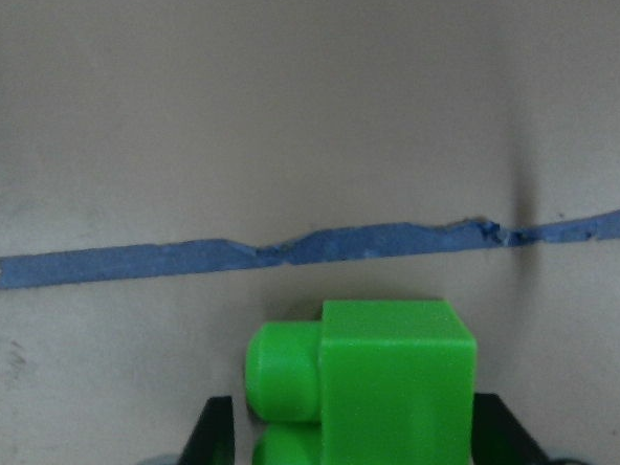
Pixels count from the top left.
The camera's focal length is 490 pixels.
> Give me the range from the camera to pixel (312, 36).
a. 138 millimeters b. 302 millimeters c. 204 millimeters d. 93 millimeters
a
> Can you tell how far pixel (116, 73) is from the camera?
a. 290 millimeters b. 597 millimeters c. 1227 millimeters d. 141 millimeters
d
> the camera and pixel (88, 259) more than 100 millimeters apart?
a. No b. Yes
b
